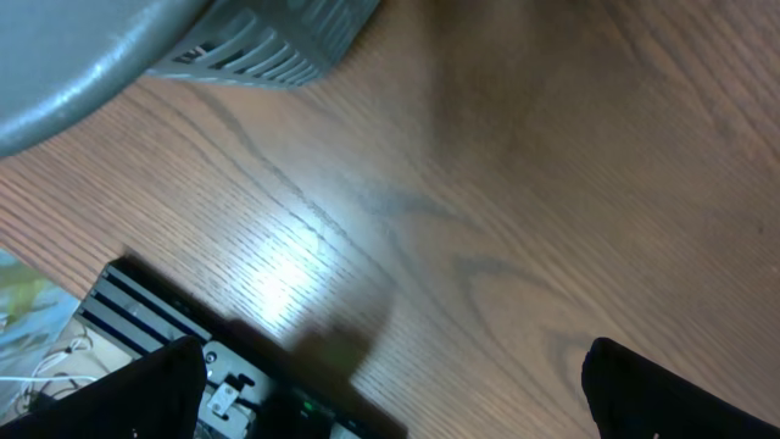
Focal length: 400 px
the black rail @ (x=160, y=323) offset from gripper (L/R): 199 mm to the left
the black rail @ (x=160, y=323) forward offset from the jaw tips along the approach axis: 191 mm
